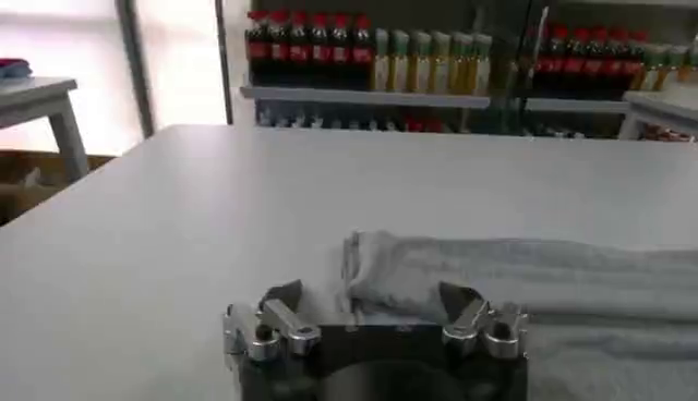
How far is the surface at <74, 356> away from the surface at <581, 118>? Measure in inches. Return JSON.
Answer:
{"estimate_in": 71.2}
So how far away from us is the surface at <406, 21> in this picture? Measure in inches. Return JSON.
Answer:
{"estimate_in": 58.7}
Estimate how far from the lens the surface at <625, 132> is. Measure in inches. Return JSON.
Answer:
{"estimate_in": 47.1}
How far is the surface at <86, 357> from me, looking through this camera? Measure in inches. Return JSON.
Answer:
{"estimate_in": 6.9}
